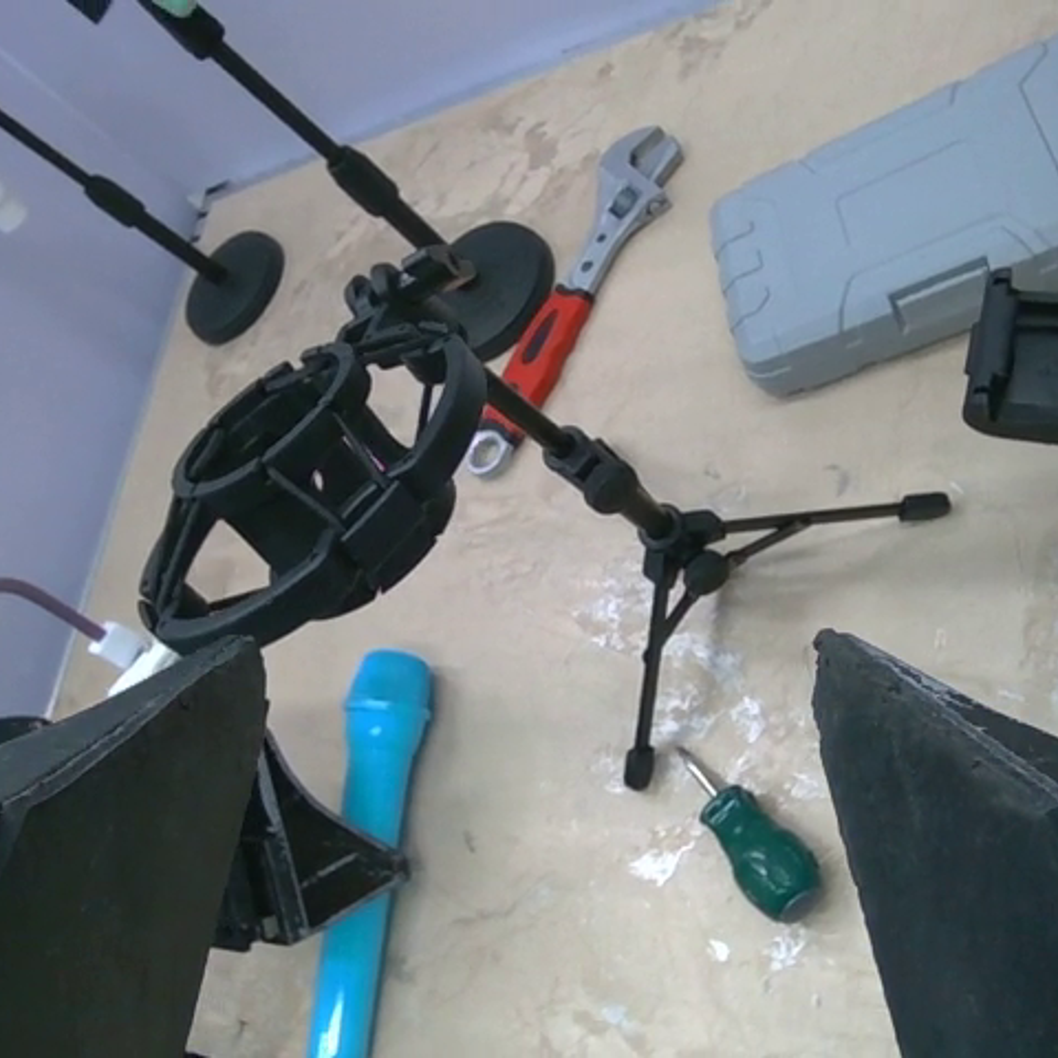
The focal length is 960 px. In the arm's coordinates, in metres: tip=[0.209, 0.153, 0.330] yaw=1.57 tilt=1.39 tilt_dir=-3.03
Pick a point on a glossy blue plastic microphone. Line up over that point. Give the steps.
Glossy blue plastic microphone: pixel (389, 695)
Spot straight below the gripper: (969, 955)
Offset right in the image ≈ -0.260 m
Offset up in the image ≈ 0.149 m
Image right, in the arm's axes = (cos(yaw), sin(yaw)) = (cos(1.57), sin(1.57)) = (0.001, 1.000)
Image up, in the arm's axes = (-sin(yaw), cos(yaw)) = (-1.000, 0.001)
Move = offset right × image right + offset up × image up = -0.260 × (0.001, 1.000) + 0.149 × (-1.000, 0.001) = (-0.149, -0.260) m
Target = tip + move = (0.209, 0.153) + (-0.149, -0.260) = (0.060, -0.107) m
Length of the move = √((-0.149)² + (-0.260)²) = 0.300 m
Already lined up (within 0.02 m)? 0.300 ≥ 0.02, so no
